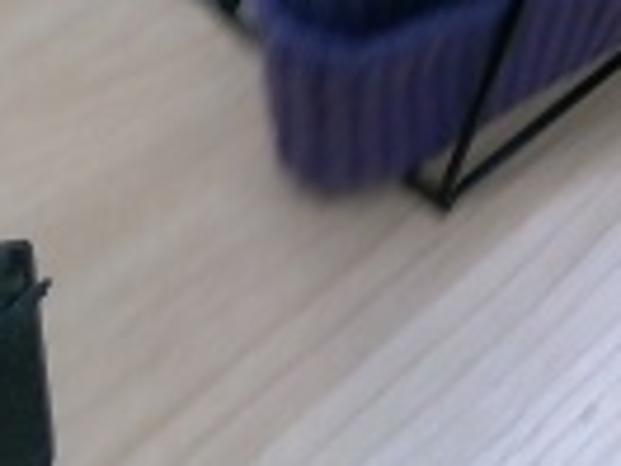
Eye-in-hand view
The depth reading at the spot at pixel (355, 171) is 24.8 cm.
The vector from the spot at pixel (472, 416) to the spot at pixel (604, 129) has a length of 8.7 cm.
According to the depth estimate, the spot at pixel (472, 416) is 23.0 cm from the camera.
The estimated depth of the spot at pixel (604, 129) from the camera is 26.4 cm.
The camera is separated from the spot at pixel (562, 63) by 24.5 cm.
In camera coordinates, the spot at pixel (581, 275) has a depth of 24.4 cm.
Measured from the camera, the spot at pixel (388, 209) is 26.1 cm away.
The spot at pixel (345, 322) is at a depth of 24.7 cm.
